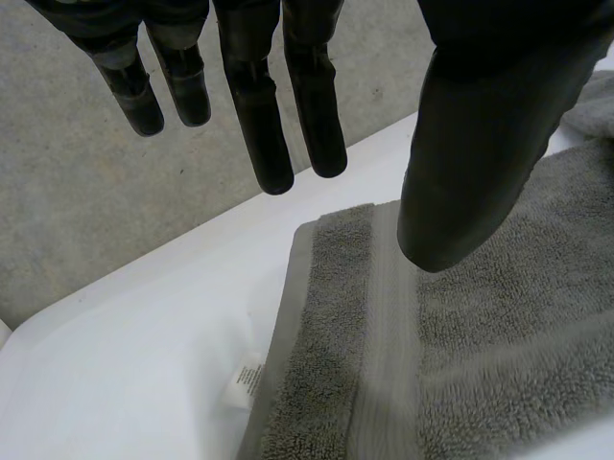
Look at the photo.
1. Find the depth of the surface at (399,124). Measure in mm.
About 782 mm.
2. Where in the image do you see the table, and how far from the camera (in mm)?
(126,375), 347 mm
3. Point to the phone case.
Not in frame.
